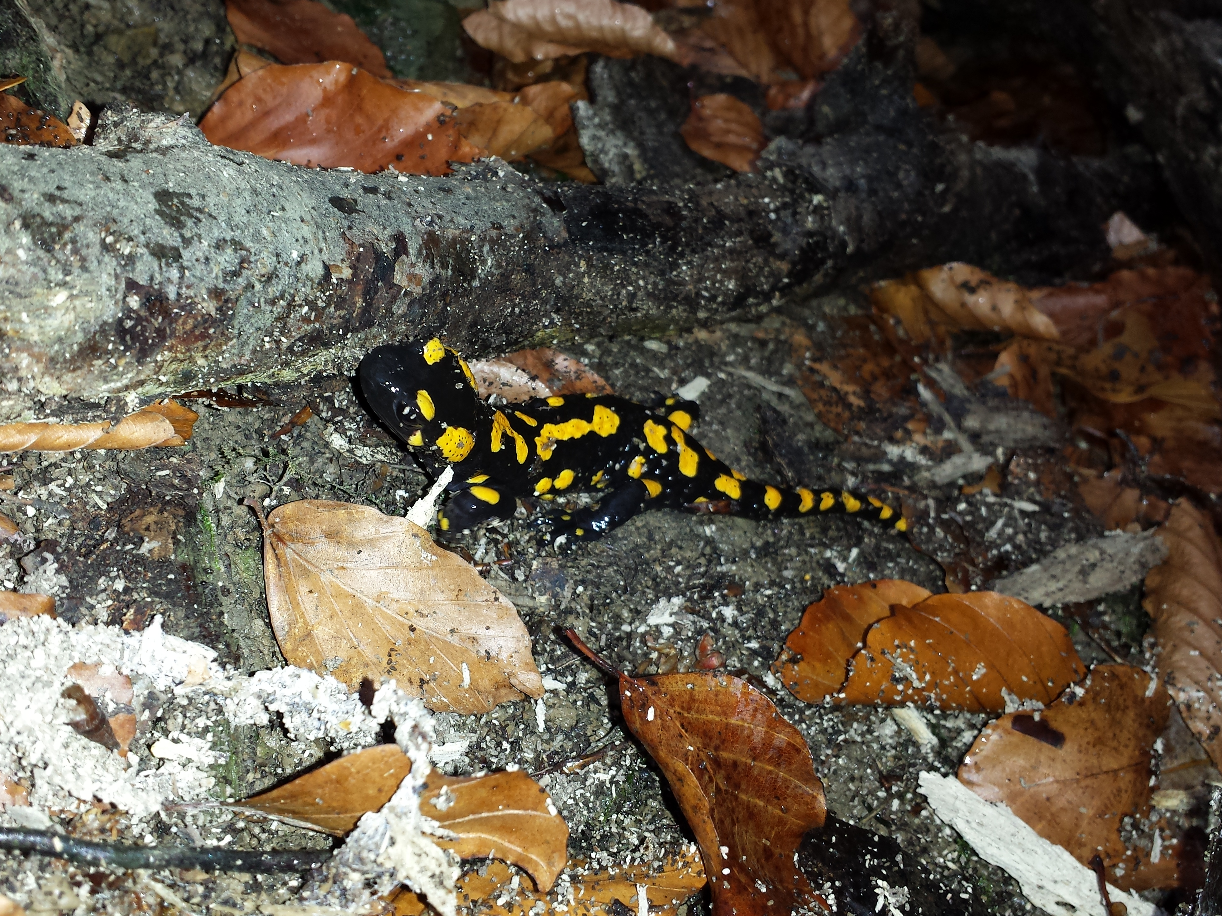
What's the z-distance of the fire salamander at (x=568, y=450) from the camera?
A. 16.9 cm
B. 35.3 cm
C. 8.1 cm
B.
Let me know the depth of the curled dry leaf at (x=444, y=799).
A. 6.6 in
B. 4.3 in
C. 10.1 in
C.
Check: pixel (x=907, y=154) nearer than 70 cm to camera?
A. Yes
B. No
A.
